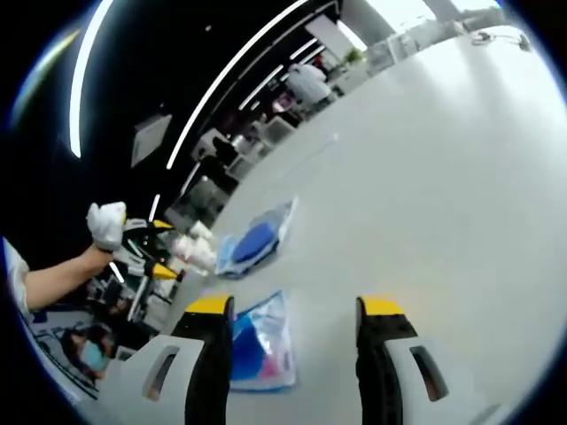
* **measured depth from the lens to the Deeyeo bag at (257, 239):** 32.0 centimeters
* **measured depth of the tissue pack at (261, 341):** 12.4 centimeters
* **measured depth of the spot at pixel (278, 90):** 278.8 centimeters
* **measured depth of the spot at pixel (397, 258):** 12.5 centimeters
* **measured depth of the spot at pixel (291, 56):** 357.6 centimeters
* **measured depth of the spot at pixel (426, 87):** 24.5 centimeters
